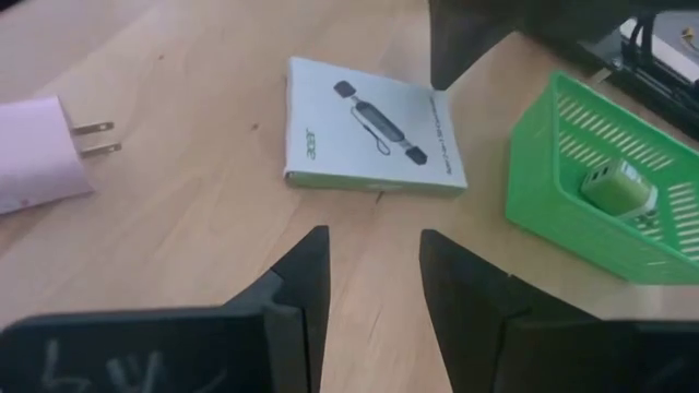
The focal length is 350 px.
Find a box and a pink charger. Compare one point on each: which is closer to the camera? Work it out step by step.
Box: pixel (369, 129), depth ≈ 22.1 cm
Pink charger: pixel (42, 169), depth ≈ 13.9 cm
Compare the depths: 13.9 < 22.1
Closer to the camera: pink charger
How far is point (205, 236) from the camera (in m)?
0.17
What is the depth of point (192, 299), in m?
0.16
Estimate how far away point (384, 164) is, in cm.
21.5
